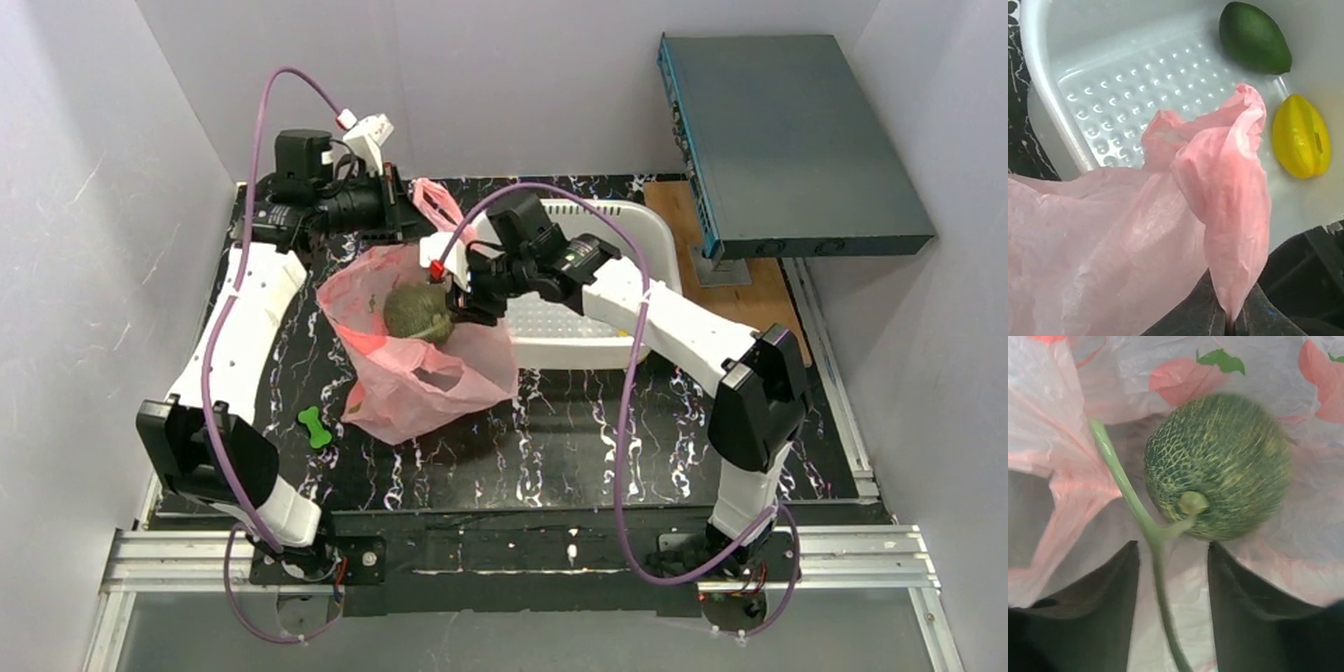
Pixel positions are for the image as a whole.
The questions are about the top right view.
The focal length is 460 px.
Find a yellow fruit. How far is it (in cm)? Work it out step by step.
Pixel: (1301, 136)
Edge pixels: (1301, 96), (1301, 178)
Size in the image = 178 - 96 = 82 px
Real size ≈ 9.7 cm
Distance = focal length × real size / size in the image = 460 × 9.7 / 82 = 54.4 cm
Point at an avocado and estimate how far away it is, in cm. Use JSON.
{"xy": [1255, 37], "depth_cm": 48.8}
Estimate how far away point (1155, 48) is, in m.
0.472
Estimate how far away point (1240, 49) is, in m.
0.495
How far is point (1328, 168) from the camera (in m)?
0.537
